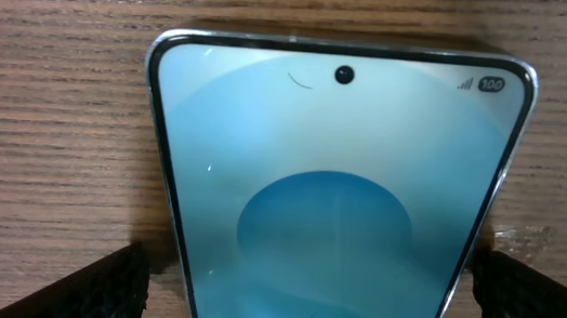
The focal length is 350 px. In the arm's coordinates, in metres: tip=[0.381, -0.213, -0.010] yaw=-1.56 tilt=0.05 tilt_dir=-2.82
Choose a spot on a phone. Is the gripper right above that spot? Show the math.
Phone: at (340, 135)
Spot straight below the gripper: (313, 266)
Error right in the picture ≈ 0.004 m
Error up in the picture ≈ 0.043 m
Picture right, in the arm's axes = (cos(yaw), sin(yaw)) = (cos(-1.56), sin(-1.56)) = (0.011, -1.000)
Picture up, in the arm's axes = (-sin(yaw), cos(yaw)) = (1.000, 0.011)
Move = error right * picture right + error up * picture up = 0.004 * (0.011, -1.000) + 0.043 * (1.000, 0.011) = (0.043, -0.004) m
Target = tip + move = (0.381, -0.213) + (0.043, -0.004) = (0.424, -0.217) m
Distance to move = sqrt(0.043^2 + (-0.004)^2) = 0.043 m
Lined up (within 0.02 m)? 0.043 >= 0.02, so no
